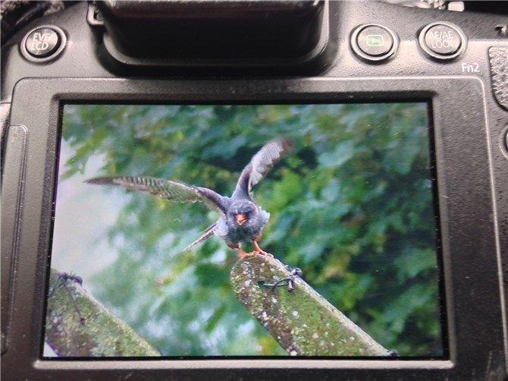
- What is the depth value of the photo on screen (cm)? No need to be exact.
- It's roughly 14 cm from the lens.
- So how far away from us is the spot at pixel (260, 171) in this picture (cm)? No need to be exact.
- About 14 cm from the camera.
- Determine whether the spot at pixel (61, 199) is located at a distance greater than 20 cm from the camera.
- No
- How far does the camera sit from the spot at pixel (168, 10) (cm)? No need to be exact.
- Roughly 13 cm.
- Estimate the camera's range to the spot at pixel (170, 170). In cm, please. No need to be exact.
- Roughly 14 cm.
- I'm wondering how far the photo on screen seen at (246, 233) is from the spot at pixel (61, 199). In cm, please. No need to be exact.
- It's about 3 cm.
